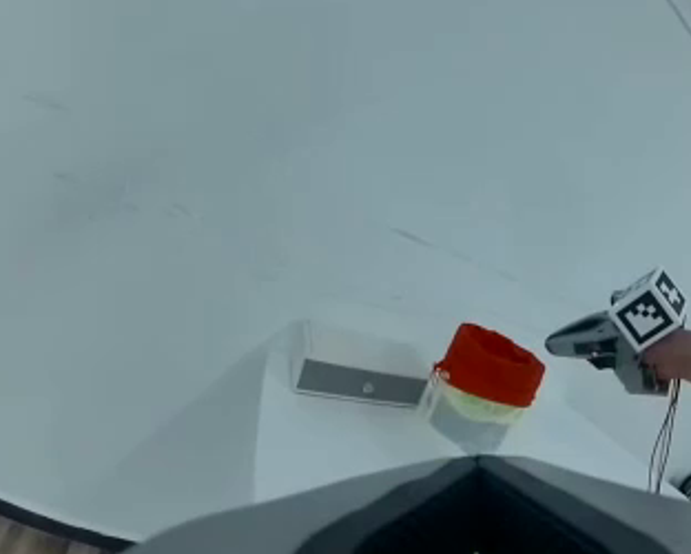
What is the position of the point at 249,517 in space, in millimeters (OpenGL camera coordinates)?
(-28, -57, -75)

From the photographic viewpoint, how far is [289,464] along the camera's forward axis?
39.8cm

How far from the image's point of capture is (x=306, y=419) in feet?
1.62

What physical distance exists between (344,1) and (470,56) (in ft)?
0.88

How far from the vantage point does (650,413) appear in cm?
92.1

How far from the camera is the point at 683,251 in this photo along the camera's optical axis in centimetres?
76.3

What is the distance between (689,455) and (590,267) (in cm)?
163.6

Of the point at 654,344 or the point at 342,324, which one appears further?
the point at 342,324

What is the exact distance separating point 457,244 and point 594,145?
463mm

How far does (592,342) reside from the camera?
0.34 metres

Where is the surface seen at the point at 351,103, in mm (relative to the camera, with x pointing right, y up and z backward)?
(-5, 317, -598)

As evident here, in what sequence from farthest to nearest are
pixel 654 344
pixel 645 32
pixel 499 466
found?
pixel 645 32, pixel 654 344, pixel 499 466

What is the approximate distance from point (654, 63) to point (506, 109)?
58.8cm

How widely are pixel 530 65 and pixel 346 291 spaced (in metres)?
0.64

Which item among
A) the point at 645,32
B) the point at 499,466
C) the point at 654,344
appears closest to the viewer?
the point at 499,466

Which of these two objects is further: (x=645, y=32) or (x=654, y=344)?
(x=645, y=32)

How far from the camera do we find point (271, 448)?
41.7 cm

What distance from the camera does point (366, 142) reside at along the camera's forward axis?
61.8 centimetres

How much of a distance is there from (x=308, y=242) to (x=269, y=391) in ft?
0.89

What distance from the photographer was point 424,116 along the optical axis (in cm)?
61.4

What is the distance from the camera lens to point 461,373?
1.632 feet

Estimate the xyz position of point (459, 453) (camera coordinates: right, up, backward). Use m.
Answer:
(0.172, -0.295, -0.489)

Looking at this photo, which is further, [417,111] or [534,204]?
[534,204]
